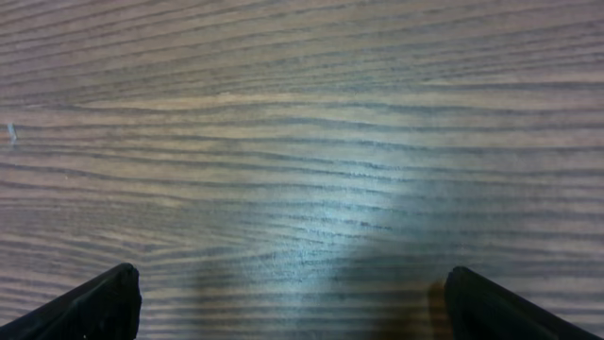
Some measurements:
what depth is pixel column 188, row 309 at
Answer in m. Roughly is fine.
I'd estimate 0.12 m.
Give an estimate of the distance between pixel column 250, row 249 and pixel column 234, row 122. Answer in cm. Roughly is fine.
Roughly 6 cm.
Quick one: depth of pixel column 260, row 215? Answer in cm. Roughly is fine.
That's 13 cm.
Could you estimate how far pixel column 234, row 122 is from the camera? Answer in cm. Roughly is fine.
I'd say 14 cm.
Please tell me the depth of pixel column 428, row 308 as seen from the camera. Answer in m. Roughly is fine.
0.11 m or so.
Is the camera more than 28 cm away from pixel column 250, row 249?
No.
